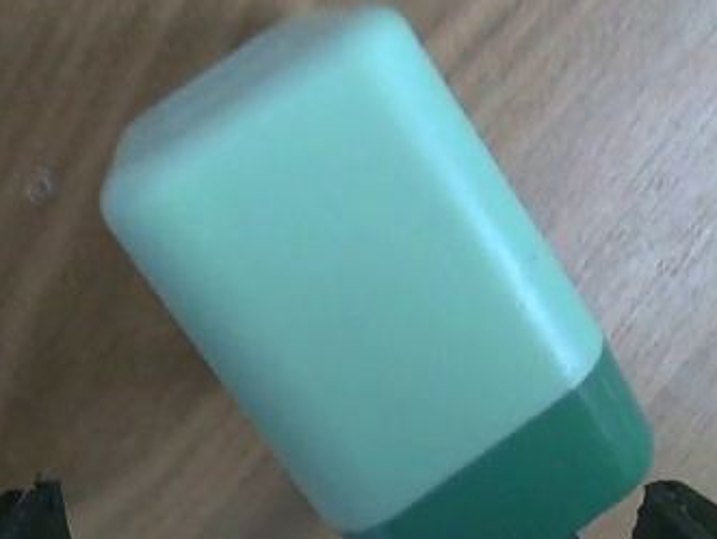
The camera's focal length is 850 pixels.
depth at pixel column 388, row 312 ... 0.062 metres
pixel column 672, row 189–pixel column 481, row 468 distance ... 0.060 metres
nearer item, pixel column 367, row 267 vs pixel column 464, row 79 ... pixel column 367, row 267
